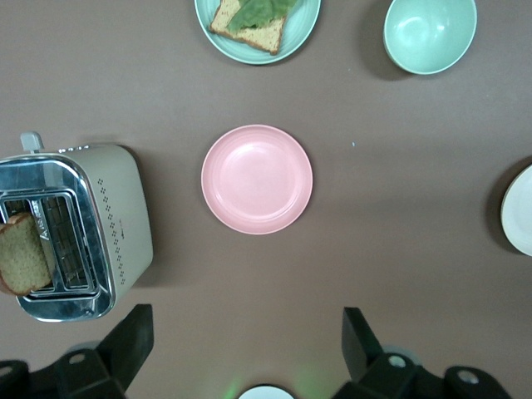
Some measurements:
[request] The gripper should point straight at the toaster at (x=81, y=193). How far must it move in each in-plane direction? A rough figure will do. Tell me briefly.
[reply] Move the gripper 243 mm to the left and 52 mm up.
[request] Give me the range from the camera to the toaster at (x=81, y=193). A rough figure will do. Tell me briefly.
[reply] The camera is 433 mm from the toaster at (x=81, y=193).
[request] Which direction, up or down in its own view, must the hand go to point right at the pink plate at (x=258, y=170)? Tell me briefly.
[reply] Up, in the camera frame.
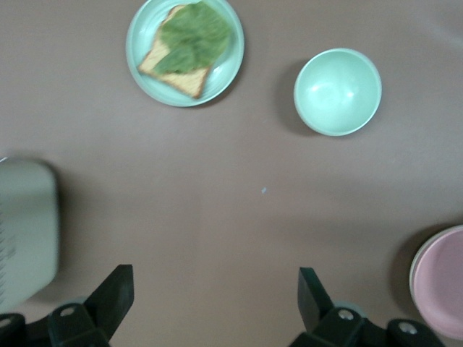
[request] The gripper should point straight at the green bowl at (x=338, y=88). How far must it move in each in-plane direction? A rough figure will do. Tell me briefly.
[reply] Move the gripper 191 mm to the right and 186 mm up.
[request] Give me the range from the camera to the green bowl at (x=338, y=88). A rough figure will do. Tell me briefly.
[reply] The camera is 485 mm from the green bowl at (x=338, y=88).
